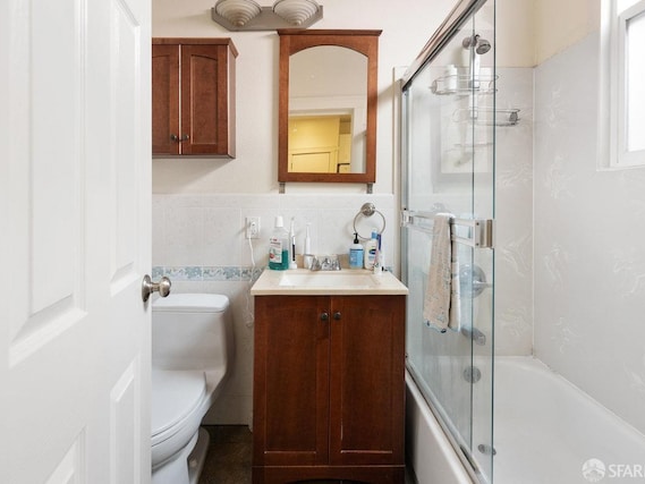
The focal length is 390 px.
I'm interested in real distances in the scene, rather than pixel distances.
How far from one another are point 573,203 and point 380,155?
0.90 m

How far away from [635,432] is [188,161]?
2.21 m

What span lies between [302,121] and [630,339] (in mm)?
1674

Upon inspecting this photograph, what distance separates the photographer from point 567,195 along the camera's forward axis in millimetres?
1758

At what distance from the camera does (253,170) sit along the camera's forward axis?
6.74 ft

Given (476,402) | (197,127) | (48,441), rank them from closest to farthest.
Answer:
(48,441), (476,402), (197,127)

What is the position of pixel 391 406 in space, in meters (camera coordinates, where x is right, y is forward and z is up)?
(0.28, 1.57, -0.66)

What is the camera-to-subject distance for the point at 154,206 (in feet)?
6.65

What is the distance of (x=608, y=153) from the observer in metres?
1.57

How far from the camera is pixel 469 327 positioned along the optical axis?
3.89ft

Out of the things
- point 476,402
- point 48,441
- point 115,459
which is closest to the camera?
point 48,441

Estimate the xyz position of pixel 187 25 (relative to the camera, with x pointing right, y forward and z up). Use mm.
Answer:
(-704, 2020, 1128)

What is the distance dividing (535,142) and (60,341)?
2.10 m

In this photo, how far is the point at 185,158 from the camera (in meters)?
2.03

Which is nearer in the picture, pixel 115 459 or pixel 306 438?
pixel 115 459

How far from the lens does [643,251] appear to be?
1.38 metres

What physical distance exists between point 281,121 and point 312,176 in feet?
1.06

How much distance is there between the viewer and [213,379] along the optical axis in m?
1.75

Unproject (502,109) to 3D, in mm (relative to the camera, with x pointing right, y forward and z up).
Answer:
(884, 1936, 652)

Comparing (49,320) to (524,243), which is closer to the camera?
(49,320)

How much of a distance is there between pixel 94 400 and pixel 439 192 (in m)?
1.24

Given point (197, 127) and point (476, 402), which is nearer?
point (476, 402)

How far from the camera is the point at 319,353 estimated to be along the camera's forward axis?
156 cm
